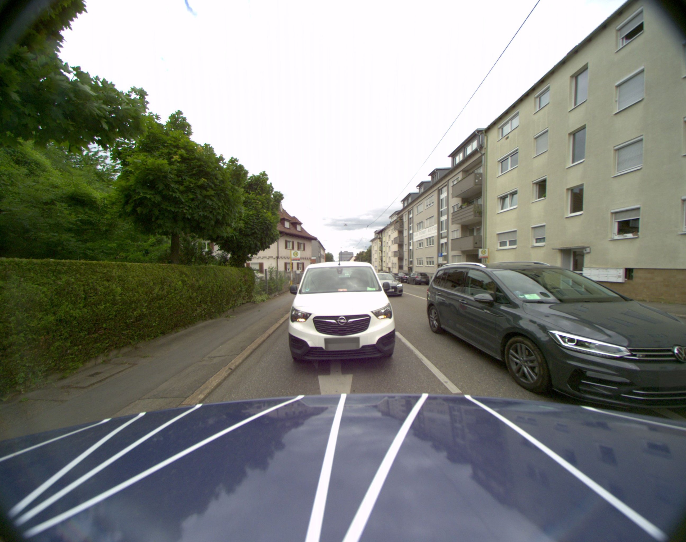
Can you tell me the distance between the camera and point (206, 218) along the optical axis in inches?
230

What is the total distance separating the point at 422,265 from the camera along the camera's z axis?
3686 centimetres

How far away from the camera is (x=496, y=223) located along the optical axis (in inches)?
766

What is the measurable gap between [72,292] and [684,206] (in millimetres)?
17708

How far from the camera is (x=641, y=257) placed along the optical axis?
33.7 ft

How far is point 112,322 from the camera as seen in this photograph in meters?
3.95

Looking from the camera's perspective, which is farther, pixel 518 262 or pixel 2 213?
pixel 518 262

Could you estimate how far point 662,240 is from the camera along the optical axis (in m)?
9.57

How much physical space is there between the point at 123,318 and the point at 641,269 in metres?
17.5

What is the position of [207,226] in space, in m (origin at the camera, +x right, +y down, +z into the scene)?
(-3.33, -1.14, 5.86)

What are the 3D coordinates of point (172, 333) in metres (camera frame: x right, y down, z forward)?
(-3.97, 1.39, 5.57)

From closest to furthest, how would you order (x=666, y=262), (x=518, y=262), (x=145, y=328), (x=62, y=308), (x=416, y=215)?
(x=62, y=308) → (x=145, y=328) → (x=666, y=262) → (x=518, y=262) → (x=416, y=215)

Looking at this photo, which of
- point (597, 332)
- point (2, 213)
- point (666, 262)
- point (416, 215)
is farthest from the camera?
point (416, 215)

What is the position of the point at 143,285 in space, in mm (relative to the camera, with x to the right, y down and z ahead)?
(-3820, 220, 4588)

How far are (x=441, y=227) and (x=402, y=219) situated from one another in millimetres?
16572

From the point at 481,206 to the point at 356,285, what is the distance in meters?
20.4

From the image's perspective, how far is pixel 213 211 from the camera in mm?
5781

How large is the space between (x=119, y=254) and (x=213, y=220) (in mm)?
6006

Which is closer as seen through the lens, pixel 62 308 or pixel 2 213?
pixel 62 308

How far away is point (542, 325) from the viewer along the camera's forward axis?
9.53ft

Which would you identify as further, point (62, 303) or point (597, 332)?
point (62, 303)

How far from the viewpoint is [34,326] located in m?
2.94

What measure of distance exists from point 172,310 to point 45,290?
2314 millimetres
